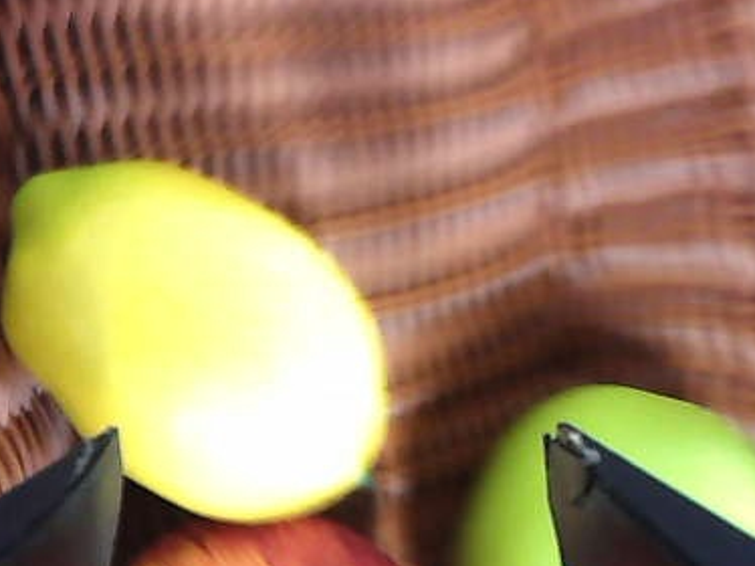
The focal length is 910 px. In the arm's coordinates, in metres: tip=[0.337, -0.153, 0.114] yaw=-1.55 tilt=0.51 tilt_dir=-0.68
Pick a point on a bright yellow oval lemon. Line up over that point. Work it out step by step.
Bright yellow oval lemon: at (192, 342)
Going straight down, the gripper lands at: (269, 447)
Offset right in the image: about -0.014 m
Offset up in the image: about 0.019 m
Image right, in the arm's axes = (cos(yaw), sin(yaw)) = (cos(-1.55), sin(-1.55)) = (0.021, -1.000)
Image up, in the arm's axes = (-sin(yaw), cos(yaw)) = (1.000, 0.021)
Move = offset right * image right + offset up * image up = -0.014 * (0.021, -1.000) + 0.019 * (1.000, 0.021) = (0.019, 0.014) m
Goal = tip + move = (0.337, -0.153) + (0.019, 0.014) = (0.356, -0.139) m
Length of the move = sqrt(0.019^2 + 0.014^2) = 0.024 m
Already lined up (within 0.02 m)? 0.024 >= 0.02, so no
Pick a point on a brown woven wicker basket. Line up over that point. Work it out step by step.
Brown woven wicker basket: at (346, 49)
Going straight down, the gripper lands at: (269, 447)
Offset right in the image: about 0.034 m
Offset up in the image: about 0.086 m
Image right, in the arm's axes = (cos(yaw), sin(yaw)) = (cos(-1.55), sin(-1.55)) = (0.021, -1.000)
Image up, in the arm's axes = (-sin(yaw), cos(yaw)) = (1.000, 0.021)
Move = offset right * image right + offset up * image up = 0.034 * (0.021, -1.000) + 0.086 * (1.000, 0.021) = (0.087, -0.032) m
Goal = tip + move = (0.337, -0.153) + (0.087, -0.032) = (0.424, -0.185) m
Length of the move = sqrt(0.087^2 + (-0.032)^2) = 0.093 m
Already lined up (within 0.02 m)? 0.093 >= 0.02, so no
